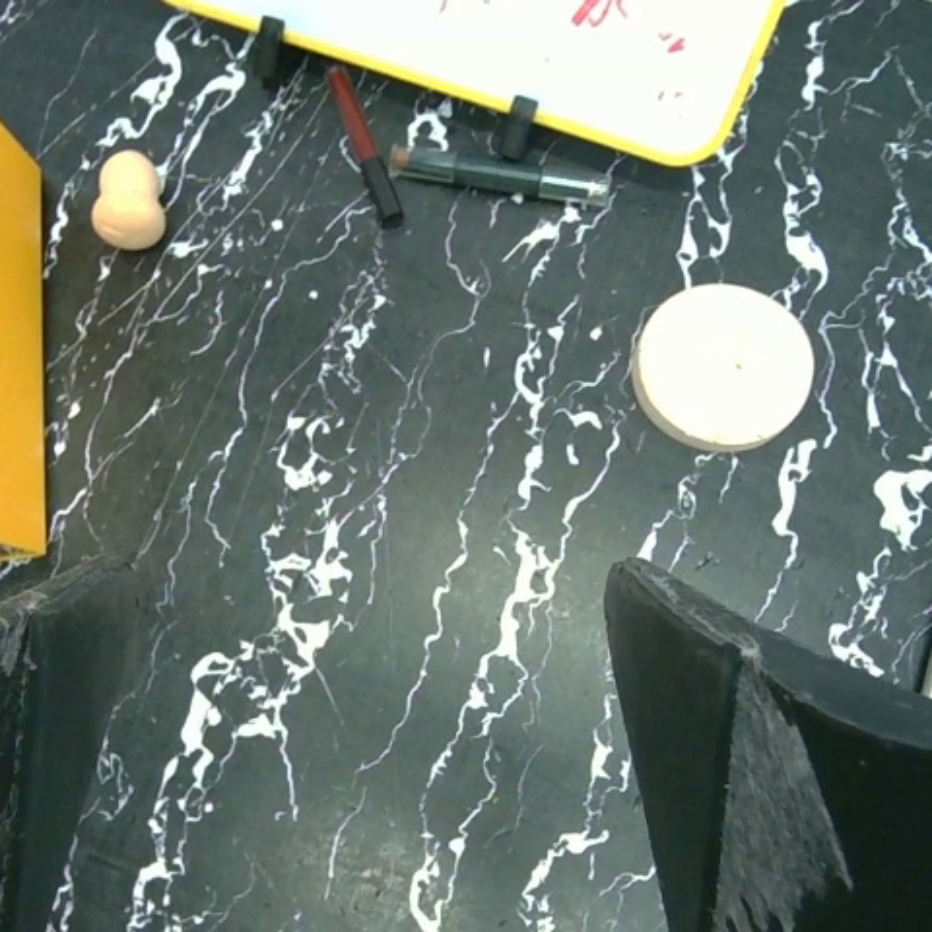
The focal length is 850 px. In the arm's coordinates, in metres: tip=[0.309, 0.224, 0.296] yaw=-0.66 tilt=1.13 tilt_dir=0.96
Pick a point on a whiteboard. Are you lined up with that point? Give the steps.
Whiteboard: at (633, 68)
Going straight down, the gripper lands at: (449, 649)
Error right in the picture ≈ 0.101 m
Error up in the picture ≈ 0.279 m
Picture right, in the arm's axes = (cos(yaw), sin(yaw)) = (cos(-0.66), sin(-0.66)) = (0.790, -0.613)
Picture up, in the arm's axes = (-sin(yaw), cos(yaw)) = (0.613, 0.790)
Move = error right × picture right + error up × picture up = 0.101 × (0.790, -0.613) + 0.279 × (0.613, 0.790) = (0.251, 0.158) m
Goal = tip + move = (0.309, 0.224) + (0.251, 0.158) = (0.560, 0.382) m
Distance to move = √(0.251² + 0.158²) = 0.297 m
Lined up (within 0.02 m)? 0.297 ≥ 0.02, so no
